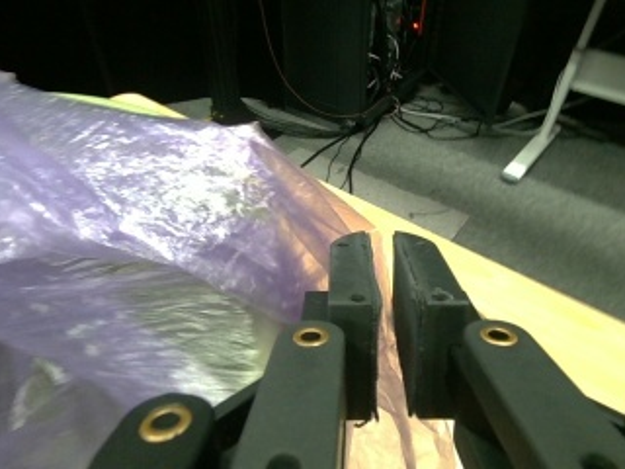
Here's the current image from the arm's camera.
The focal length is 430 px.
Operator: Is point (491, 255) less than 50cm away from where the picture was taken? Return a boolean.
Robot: False
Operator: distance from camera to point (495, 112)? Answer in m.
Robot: 1.575m
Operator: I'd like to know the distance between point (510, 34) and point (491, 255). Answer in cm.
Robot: 76.1cm
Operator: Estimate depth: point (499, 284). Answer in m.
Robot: 0.356m
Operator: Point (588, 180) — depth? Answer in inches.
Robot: 60.9in
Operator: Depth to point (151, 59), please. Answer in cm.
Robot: 147.1cm
